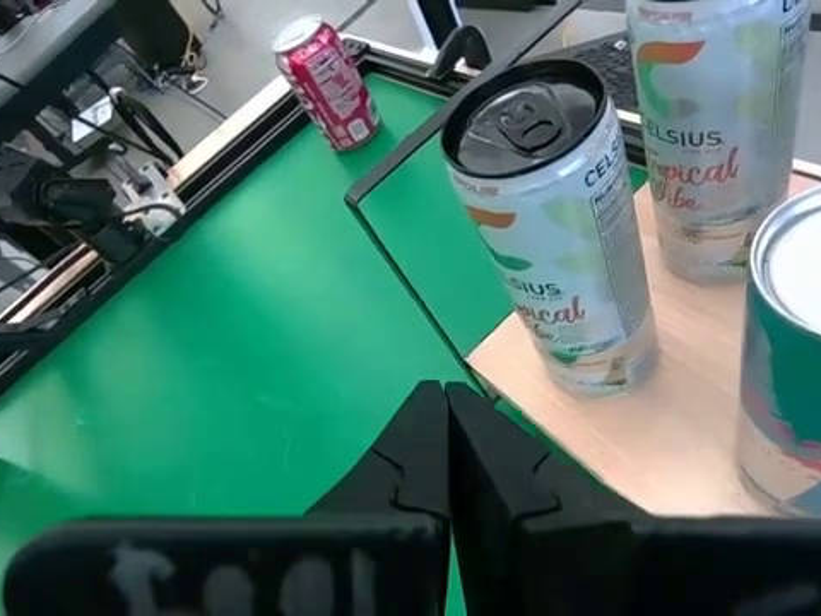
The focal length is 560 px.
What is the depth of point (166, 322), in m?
0.59
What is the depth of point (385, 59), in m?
0.68
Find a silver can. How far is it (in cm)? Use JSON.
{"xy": [717, 48], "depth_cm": 18.8}
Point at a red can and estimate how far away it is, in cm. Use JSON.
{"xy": [318, 69], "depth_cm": 53.7}
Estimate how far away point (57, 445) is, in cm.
54.5
